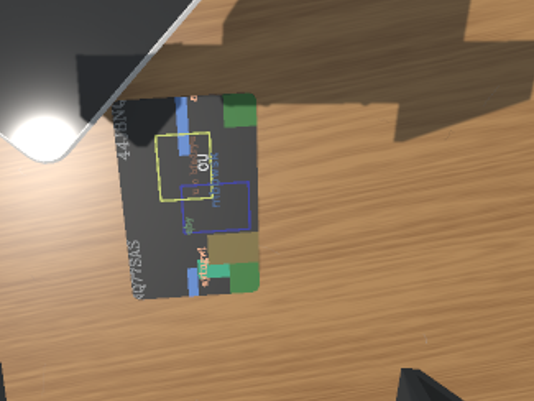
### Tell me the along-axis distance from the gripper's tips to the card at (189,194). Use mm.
I'd say 104mm.

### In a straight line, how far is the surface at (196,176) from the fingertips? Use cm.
I'd put it at 10.5cm.

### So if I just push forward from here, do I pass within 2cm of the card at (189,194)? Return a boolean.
true

